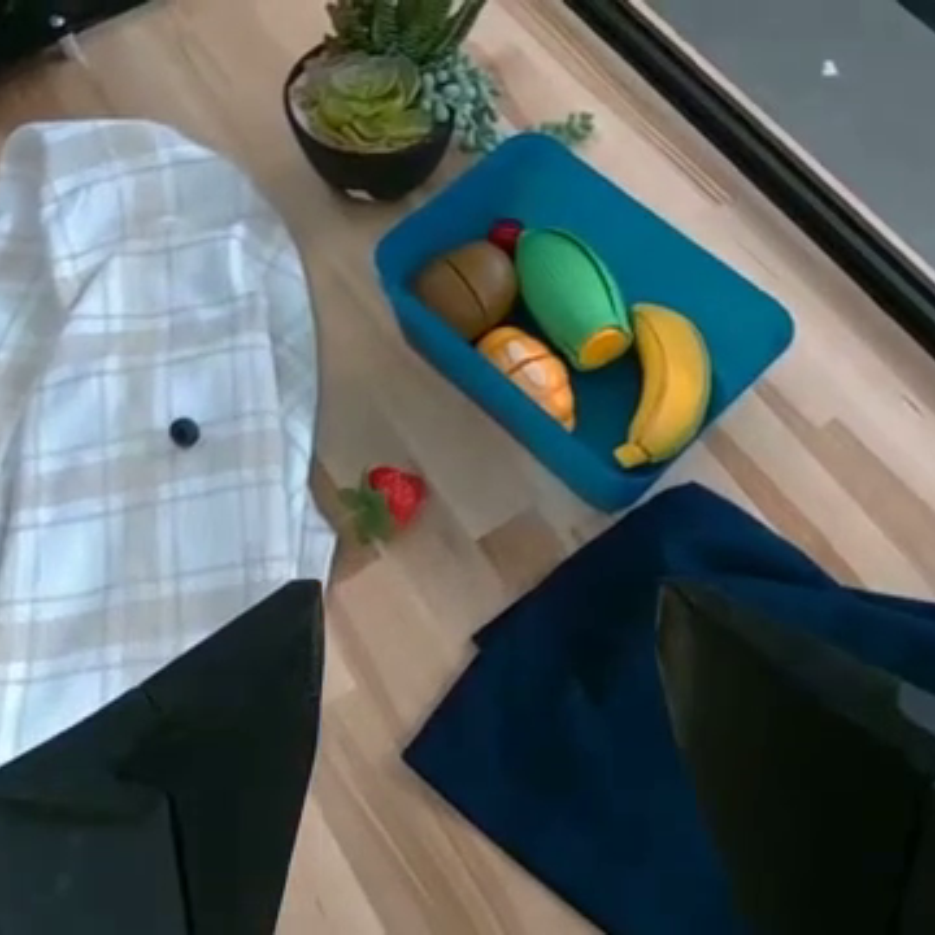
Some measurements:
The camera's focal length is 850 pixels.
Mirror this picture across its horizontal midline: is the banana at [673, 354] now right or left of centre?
right
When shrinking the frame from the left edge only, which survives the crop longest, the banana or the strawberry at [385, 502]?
the banana
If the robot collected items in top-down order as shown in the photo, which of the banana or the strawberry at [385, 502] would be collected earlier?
the banana
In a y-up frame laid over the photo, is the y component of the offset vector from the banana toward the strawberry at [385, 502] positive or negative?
negative
